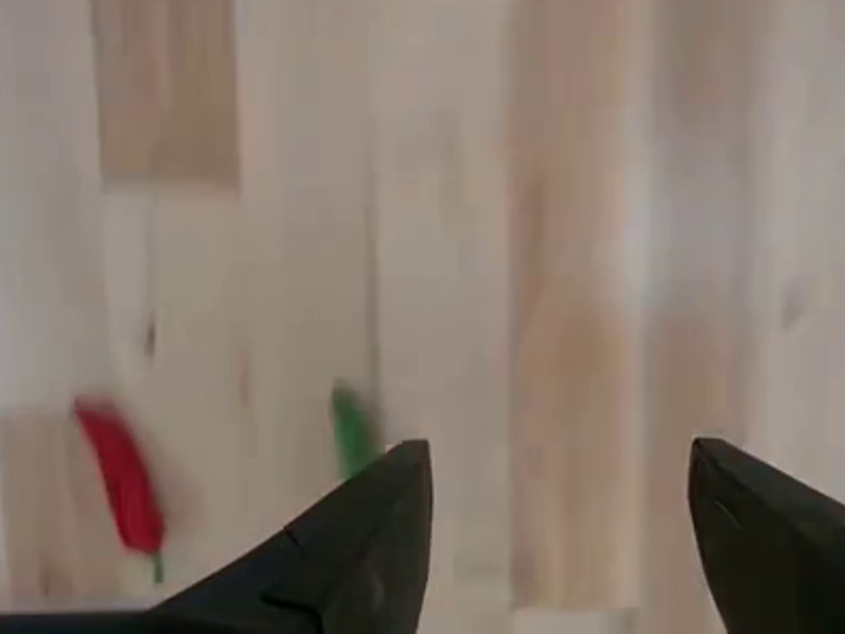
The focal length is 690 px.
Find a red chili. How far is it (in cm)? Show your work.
Location: (107, 428)
Opposite edges: (96, 401), (161, 578)
Apparent size = √((161 - 96)² + (578 - 401)²) = 189 px
Physical size ≈ 6.5 cm
Depth = focal length × physical size / apparent size = 690 × 6.5 / 189 = 23.7 cm
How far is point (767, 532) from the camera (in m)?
0.081
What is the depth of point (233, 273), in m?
0.228
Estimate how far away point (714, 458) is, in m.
0.098
